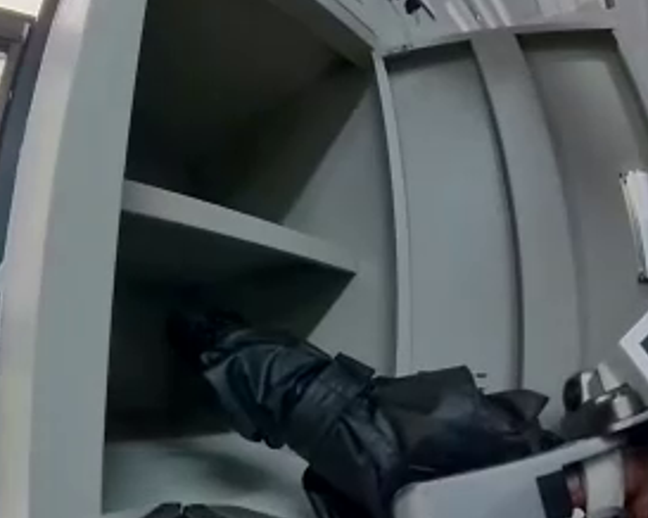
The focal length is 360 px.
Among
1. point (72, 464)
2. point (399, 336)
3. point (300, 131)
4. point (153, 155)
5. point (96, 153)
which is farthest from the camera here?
point (153, 155)

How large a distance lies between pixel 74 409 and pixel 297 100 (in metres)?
0.464

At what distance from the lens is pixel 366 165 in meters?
0.394

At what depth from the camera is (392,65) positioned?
15.42 inches

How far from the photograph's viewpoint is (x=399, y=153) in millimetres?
361

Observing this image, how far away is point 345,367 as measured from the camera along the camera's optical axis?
0.196 metres

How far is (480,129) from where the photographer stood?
34.8cm

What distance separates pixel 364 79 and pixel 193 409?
502 mm

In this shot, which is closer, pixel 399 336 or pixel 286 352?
pixel 286 352

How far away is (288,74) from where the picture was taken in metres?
0.421

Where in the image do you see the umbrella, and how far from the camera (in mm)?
(373,417), 170 mm

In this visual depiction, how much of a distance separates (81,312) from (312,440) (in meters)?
0.133

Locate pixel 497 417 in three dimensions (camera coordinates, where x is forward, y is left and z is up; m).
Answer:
(0.161, -0.084, -0.068)

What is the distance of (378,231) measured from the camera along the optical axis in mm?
369

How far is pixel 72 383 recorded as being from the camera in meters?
0.101

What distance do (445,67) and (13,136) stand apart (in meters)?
0.863

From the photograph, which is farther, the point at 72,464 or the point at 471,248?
the point at 471,248

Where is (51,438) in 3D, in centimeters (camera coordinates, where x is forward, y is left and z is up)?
(9.0, 9.3, -6.3)
